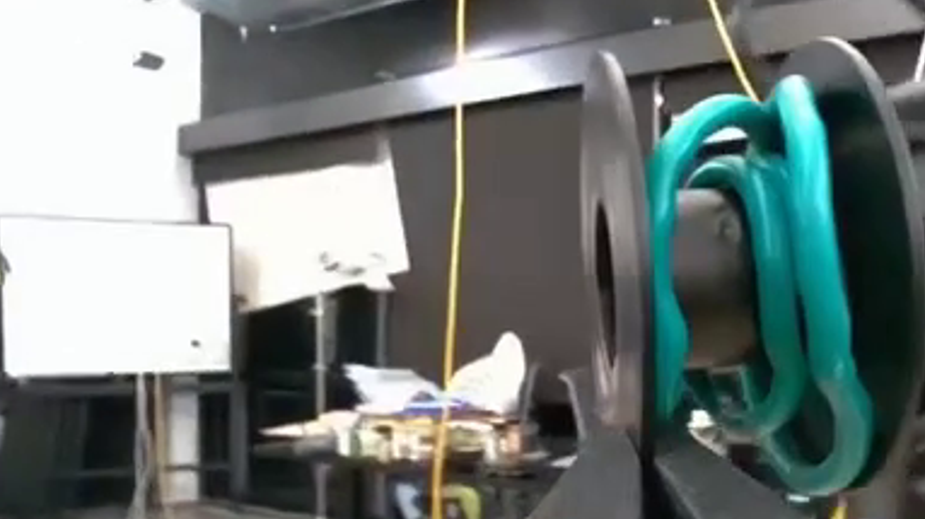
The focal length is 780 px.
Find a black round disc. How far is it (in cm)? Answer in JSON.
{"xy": [880, 225], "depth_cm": 10.7}
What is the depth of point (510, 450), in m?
2.316
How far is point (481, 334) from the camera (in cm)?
379.6
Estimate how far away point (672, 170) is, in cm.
11.3
